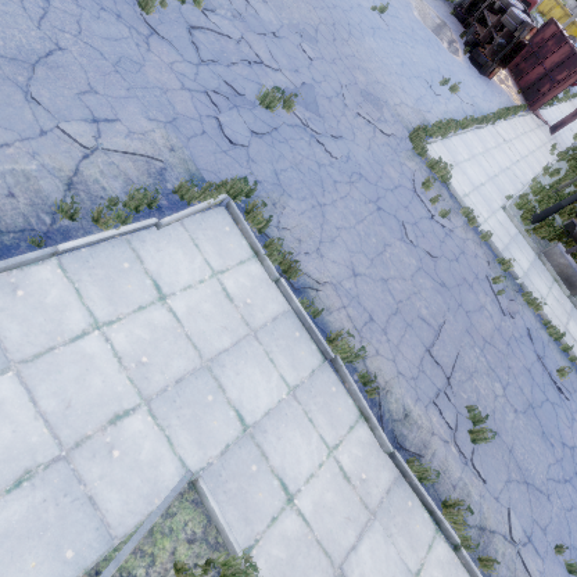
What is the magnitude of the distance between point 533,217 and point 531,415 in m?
9.42

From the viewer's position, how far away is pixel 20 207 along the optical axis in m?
4.91

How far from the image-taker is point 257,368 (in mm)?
6127

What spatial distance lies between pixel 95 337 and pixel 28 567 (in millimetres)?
2245

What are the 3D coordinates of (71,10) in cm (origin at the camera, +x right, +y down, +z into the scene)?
(-363, -462, 706)

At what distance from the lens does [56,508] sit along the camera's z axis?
3.81 m

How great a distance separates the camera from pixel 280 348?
659 cm

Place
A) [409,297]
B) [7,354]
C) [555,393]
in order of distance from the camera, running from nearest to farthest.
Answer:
[7,354] < [409,297] < [555,393]

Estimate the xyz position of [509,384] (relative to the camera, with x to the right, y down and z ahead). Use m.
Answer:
(4.86, 2.18, 10.63)

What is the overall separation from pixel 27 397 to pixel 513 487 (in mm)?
8627

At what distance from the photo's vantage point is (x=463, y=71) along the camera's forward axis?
75.1 ft

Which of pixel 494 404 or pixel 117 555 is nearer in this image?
pixel 117 555

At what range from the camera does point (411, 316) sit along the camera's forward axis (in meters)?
9.33

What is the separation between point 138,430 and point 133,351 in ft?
3.00

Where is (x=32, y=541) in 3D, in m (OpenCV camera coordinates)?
(-2.25, 2.22, 3.59)

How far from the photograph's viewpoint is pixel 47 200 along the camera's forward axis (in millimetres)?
5188

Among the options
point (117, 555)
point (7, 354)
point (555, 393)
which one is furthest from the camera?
point (555, 393)

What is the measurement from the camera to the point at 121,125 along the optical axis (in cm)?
658

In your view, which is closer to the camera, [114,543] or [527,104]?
[114,543]

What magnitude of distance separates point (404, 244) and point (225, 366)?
20.5ft

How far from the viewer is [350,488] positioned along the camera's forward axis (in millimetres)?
6214

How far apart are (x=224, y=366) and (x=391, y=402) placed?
3236mm

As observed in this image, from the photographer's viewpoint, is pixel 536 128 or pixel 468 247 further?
pixel 536 128
